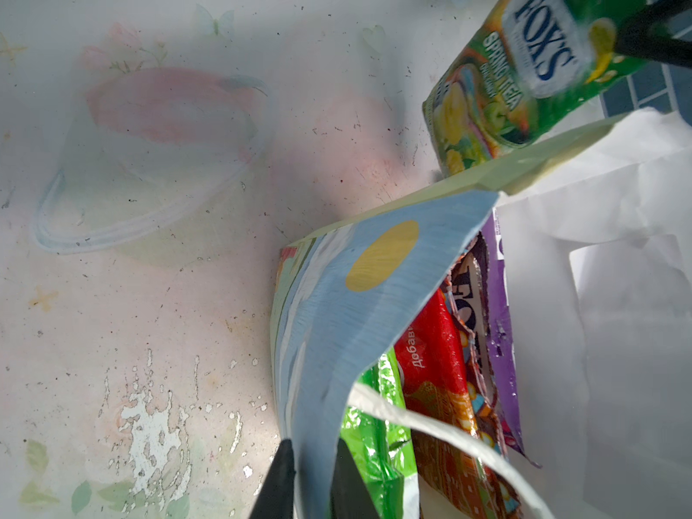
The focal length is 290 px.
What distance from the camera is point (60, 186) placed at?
0.822 ft

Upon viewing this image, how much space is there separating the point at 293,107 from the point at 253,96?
4.7cm

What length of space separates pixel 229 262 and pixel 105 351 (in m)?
0.142

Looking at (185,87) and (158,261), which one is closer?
(158,261)

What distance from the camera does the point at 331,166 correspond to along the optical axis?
1.173 ft

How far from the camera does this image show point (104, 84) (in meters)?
0.273

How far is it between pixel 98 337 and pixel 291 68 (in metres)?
0.344

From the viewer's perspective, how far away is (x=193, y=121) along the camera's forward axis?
30.2 cm

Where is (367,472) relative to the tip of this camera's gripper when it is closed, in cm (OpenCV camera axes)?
(2.1, 3.6, 4.0)

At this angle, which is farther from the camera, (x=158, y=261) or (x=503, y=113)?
(x=158, y=261)

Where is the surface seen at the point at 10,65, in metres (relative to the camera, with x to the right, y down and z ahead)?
(-0.313, -0.170, 0.245)

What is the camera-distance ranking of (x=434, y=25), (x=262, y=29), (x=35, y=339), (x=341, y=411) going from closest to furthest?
(x=341, y=411) → (x=35, y=339) → (x=262, y=29) → (x=434, y=25)

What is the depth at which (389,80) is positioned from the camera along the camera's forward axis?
39.8 centimetres

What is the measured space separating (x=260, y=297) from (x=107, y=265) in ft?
0.501

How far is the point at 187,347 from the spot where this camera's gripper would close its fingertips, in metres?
0.246

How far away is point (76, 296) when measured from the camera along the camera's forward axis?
0.247 meters

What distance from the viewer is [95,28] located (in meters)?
0.275

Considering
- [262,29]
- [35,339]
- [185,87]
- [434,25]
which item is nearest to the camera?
[35,339]

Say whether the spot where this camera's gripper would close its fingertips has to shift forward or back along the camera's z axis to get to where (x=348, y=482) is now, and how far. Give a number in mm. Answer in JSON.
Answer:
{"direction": "back", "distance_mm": 22}

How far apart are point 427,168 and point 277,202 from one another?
209mm

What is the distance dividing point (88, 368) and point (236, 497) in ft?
0.645

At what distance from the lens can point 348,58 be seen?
379mm

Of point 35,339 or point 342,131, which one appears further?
point 342,131

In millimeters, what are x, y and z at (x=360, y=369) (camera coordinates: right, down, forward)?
(3, 28, 78)

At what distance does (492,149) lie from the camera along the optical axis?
26.9cm

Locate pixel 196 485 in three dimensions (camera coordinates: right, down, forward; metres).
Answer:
(-0.156, 0.220, 0.272)

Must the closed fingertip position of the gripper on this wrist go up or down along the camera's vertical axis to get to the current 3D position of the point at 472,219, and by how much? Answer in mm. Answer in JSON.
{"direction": "up", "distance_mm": 66}
